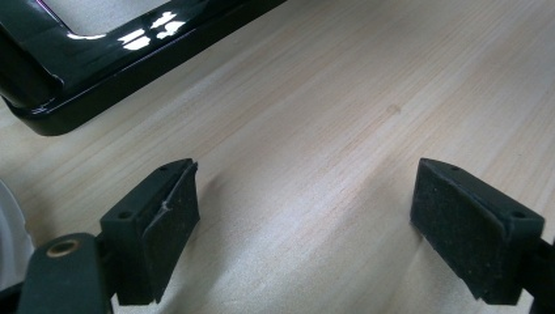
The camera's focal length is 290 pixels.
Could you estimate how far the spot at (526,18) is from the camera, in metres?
approx. 0.156 m
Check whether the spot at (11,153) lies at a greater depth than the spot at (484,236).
yes
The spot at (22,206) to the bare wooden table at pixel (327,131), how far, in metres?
approx. 0.120 m
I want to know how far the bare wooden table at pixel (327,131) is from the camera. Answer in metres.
approx. 0.120 m
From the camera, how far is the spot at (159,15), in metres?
approx. 0.137 m
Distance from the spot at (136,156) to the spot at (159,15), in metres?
approx. 0.073 m
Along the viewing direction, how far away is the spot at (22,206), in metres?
approx. 0.104 m
